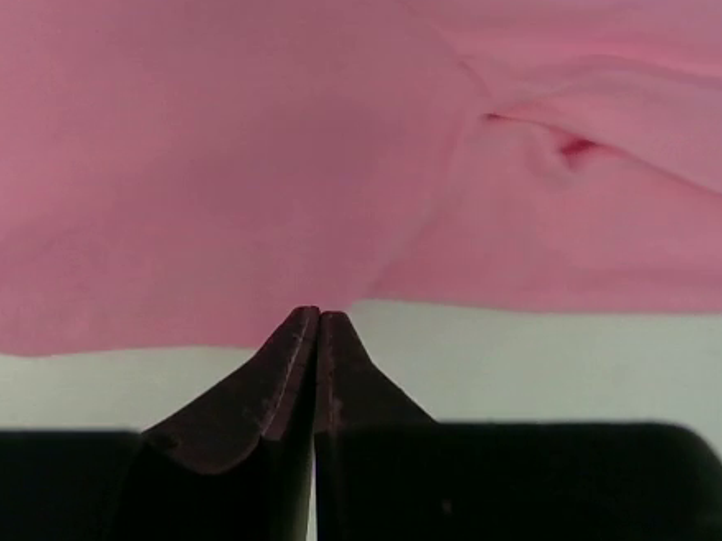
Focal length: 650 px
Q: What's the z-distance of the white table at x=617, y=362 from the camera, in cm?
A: 29.8 cm
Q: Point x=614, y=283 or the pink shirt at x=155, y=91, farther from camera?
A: point x=614, y=283
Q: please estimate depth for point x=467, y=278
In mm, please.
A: 260 mm
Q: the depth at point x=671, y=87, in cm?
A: 24.3 cm
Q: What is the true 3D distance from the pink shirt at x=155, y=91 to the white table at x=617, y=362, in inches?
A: 9.0 in
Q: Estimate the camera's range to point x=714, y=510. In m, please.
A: 0.033 m
